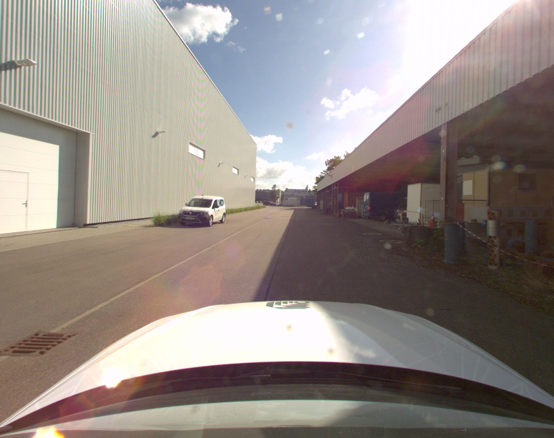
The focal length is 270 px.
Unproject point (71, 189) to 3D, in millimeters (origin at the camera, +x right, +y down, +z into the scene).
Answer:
(-9537, -1359, 12549)

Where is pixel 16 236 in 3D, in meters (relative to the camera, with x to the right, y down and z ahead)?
(-9.00, 0.58, 9.52)

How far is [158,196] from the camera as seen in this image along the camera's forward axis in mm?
19085

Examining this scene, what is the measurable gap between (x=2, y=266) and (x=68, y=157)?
809 centimetres

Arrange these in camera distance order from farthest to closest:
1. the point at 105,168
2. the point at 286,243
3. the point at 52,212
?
the point at 105,168
the point at 52,212
the point at 286,243

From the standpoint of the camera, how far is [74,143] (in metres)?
12.5

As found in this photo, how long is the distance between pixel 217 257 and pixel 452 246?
616 centimetres

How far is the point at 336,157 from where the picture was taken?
67.8m

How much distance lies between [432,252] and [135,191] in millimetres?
15954

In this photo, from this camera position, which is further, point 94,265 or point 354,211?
point 354,211

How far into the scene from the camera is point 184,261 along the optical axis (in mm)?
7289

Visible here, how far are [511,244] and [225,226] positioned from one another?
13325 mm

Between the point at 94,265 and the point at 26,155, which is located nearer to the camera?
the point at 94,265

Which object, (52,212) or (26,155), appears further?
(52,212)

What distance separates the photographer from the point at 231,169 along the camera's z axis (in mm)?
39172

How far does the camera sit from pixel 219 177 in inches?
1308

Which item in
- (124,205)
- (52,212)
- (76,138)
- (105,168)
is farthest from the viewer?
(124,205)

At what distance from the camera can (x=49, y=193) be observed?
37.8 feet

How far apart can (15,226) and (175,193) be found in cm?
1169

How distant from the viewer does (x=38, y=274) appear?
5.68 m

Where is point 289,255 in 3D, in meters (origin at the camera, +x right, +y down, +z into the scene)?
(0.37, 1.02, 7.76)

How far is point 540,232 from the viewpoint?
256 inches

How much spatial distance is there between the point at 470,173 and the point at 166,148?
18.9 meters
